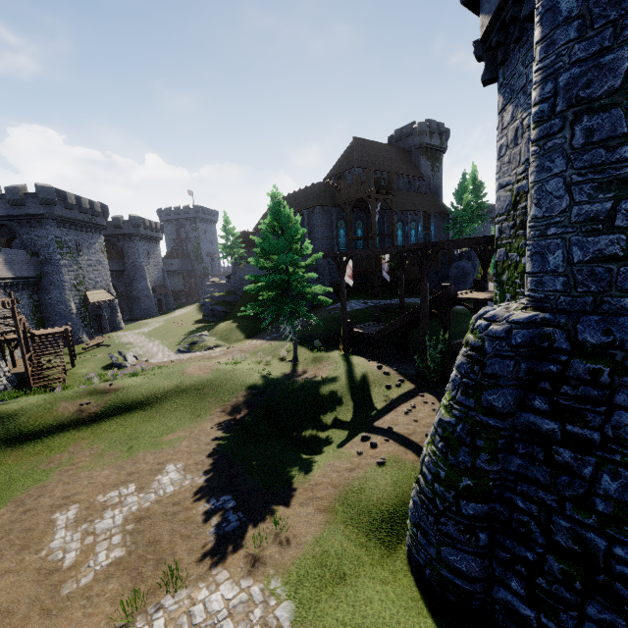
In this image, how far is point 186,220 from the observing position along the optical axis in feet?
260

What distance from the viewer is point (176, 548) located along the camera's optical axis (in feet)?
25.4

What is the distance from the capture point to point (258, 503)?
891cm

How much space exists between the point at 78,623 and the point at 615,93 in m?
12.6

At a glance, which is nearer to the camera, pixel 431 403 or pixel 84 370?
pixel 431 403

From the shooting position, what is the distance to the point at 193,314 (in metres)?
54.6

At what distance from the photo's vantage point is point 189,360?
1029 inches

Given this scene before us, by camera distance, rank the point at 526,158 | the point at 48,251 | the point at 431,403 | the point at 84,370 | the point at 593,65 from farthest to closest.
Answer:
the point at 48,251, the point at 84,370, the point at 431,403, the point at 526,158, the point at 593,65

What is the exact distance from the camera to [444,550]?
585cm

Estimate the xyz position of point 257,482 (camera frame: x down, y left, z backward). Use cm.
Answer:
(538, 181, -1005)

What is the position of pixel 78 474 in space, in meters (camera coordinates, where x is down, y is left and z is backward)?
(5.94, 8.73, -11.62)

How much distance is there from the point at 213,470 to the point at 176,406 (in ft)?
22.7

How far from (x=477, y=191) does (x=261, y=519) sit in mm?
56297

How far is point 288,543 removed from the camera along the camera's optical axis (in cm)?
735

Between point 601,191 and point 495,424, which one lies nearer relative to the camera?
point 601,191

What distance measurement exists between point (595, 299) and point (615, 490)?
2.67 meters

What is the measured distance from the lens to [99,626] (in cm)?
597

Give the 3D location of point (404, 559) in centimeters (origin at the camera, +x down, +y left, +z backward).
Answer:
(554, -205, -708)

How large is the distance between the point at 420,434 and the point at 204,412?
10.4 metres

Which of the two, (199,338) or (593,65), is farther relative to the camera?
(199,338)

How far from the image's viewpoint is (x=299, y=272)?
20750 millimetres

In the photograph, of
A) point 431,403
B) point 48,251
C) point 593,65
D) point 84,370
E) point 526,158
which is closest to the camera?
point 593,65

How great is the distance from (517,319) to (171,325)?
46.2 metres
